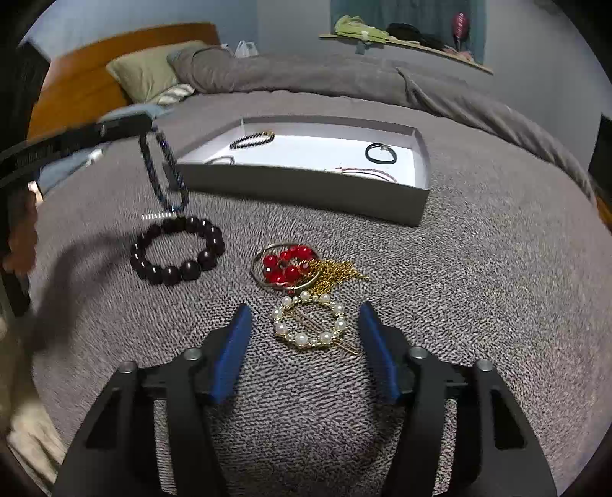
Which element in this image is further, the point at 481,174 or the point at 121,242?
the point at 481,174

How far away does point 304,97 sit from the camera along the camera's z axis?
0.594m

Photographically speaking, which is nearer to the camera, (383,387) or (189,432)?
(189,432)

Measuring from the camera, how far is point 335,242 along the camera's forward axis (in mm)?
172

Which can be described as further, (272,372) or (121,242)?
(121,242)

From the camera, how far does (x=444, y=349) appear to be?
0.101 meters

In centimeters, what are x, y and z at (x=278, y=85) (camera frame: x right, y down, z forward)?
(-9.1, -58.6, 68.1)

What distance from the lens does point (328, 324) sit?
12.1cm

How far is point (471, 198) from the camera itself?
21.2cm

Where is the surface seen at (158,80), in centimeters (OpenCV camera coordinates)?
(-71.3, -83.8, 75.5)

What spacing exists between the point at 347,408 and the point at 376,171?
9.17 inches

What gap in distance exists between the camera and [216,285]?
5.65 inches

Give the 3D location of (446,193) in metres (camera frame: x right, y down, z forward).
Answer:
(0.157, -0.063, 0.219)

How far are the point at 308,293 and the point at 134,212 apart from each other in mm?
231

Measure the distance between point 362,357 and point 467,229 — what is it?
158 mm

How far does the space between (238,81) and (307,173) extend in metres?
0.881

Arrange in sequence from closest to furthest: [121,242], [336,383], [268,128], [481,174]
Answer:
1. [336,383]
2. [121,242]
3. [481,174]
4. [268,128]

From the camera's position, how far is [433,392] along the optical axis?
0.053 m

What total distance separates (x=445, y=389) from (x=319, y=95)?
31.37 inches

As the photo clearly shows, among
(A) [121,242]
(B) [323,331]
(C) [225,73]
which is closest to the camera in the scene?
(B) [323,331]

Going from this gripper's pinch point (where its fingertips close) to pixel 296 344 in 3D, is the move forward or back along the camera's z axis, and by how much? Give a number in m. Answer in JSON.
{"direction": "back", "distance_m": 0.019}

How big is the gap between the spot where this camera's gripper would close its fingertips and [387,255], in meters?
0.072

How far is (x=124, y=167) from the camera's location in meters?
0.345

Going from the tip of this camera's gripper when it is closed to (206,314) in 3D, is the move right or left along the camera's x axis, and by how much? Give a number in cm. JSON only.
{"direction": "left", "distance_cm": 5.8}

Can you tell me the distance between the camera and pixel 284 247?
17.1cm

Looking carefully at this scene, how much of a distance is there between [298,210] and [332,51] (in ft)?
7.541

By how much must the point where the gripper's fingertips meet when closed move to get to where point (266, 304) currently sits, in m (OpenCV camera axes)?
(-0.023, -0.006, 0.003)
